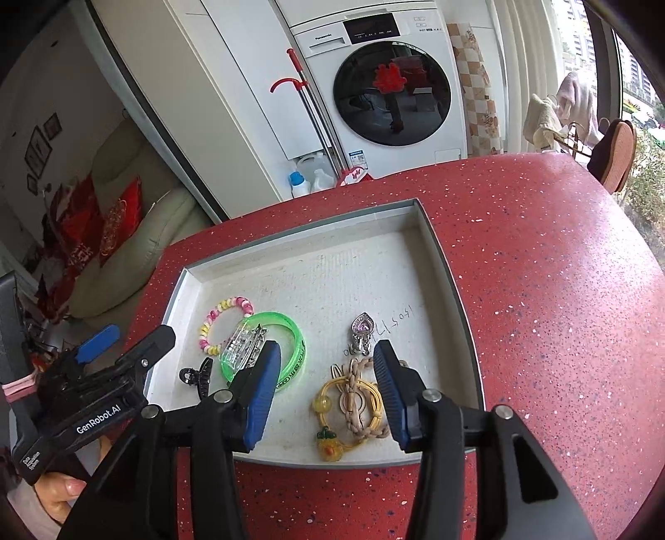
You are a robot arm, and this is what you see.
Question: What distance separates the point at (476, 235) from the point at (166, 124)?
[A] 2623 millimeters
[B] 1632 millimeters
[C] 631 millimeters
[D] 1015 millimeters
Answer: [D] 1015 millimeters

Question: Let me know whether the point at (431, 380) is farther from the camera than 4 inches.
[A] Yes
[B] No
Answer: [A] Yes

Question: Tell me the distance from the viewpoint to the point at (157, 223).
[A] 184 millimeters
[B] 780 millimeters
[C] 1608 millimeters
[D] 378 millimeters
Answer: [B] 780 millimeters

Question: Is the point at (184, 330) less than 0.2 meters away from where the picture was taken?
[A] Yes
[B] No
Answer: [B] No

